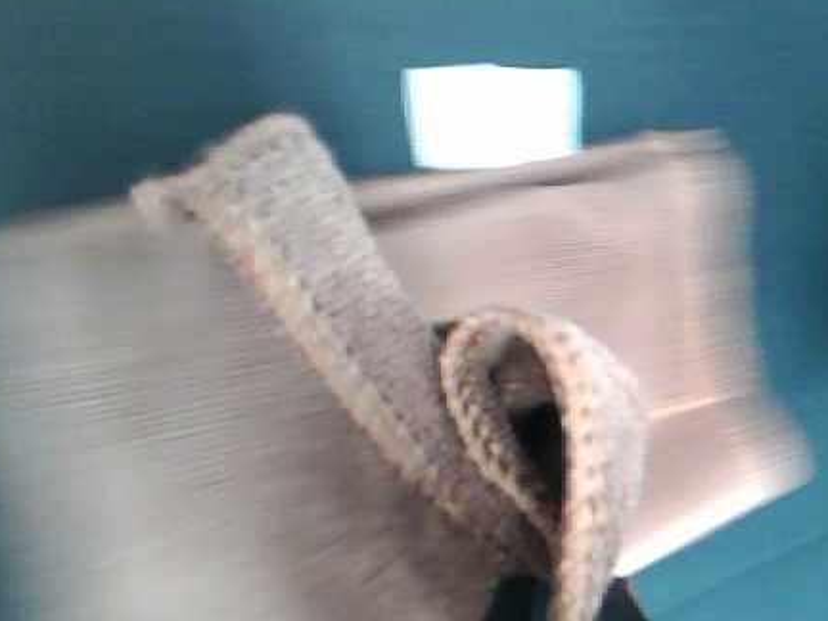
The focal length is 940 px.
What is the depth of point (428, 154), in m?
0.24
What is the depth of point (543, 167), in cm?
25.4
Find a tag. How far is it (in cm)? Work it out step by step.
Position in the image: (495, 114)
Opposite edges: (491, 64), (496, 168)
Apparent size = √((496 − 491)² + (168 − 64)²) = 104 px
True size ≈ 2.6 cm
Depth = focal length × true size ÷ apparent size = 940 × 2.6 ÷ 104 = 23.5 cm
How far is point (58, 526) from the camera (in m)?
0.20
